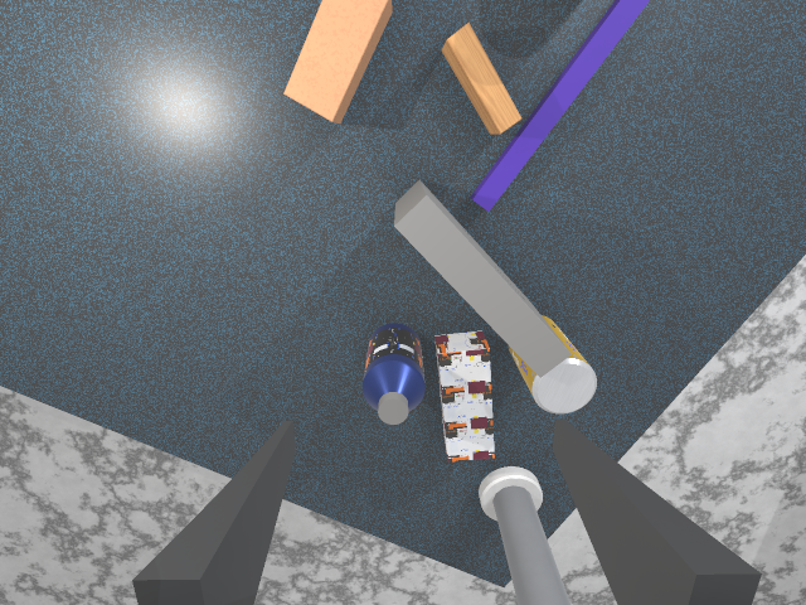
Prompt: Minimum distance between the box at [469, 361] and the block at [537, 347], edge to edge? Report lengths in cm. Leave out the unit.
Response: 3

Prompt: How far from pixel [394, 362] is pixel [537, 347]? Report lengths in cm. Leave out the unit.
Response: 14

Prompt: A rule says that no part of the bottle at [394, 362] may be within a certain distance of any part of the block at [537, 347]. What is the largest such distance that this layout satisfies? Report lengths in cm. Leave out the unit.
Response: 9

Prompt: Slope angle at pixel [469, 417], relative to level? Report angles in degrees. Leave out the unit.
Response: 0

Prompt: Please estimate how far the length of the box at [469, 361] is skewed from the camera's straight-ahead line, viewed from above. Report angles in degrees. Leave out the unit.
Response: 5

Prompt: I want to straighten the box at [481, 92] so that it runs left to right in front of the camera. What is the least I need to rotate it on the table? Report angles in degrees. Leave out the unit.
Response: 55

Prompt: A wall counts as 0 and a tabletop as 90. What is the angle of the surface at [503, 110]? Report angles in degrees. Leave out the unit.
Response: 90

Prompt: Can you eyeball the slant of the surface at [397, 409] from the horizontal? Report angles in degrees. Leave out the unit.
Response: 1

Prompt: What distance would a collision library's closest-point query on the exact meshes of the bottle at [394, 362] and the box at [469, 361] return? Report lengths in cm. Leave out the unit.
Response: 2

